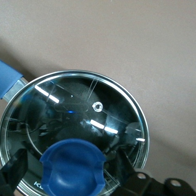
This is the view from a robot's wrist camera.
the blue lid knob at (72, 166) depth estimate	13.6 cm
